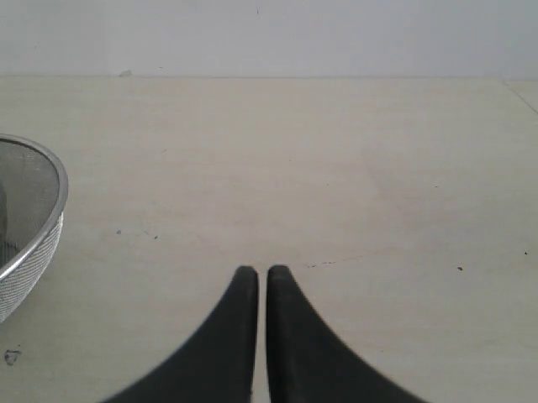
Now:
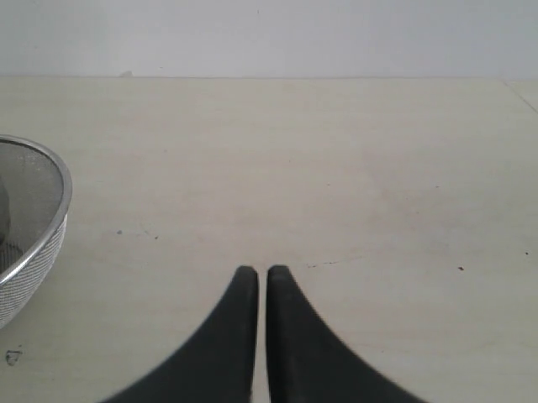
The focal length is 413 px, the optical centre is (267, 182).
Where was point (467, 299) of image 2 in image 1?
[466, 299]
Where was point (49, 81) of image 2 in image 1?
[47, 80]
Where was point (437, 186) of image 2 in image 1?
[436, 187]
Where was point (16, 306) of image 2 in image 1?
[15, 305]
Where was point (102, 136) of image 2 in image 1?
[101, 135]
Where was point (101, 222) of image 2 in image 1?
[100, 221]
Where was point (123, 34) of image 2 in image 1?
[122, 34]
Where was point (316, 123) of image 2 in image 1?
[315, 124]
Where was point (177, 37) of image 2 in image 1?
[176, 37]
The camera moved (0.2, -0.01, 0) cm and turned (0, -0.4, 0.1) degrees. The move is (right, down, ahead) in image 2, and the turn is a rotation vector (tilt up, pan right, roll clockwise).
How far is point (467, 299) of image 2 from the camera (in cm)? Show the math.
Match in image 1: (466, 299)
Lens distortion: small
Without the rotation = (466, 299) rotated by (0, 0.4, -0.1) degrees = (470, 299)
Shift in x = 470 - 467 = 3 px, too small to triangulate
Estimated depth ≈ 30.8 cm
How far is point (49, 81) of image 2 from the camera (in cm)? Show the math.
Match in image 1: (47, 80)
Lens distortion: small
Without the rotation = (47, 80) rotated by (0, 0.4, -0.1) degrees = (51, 81)
Shift in x = 51 - 49 = 2 px, too small to triangulate
Estimated depth ≈ 65.1 cm
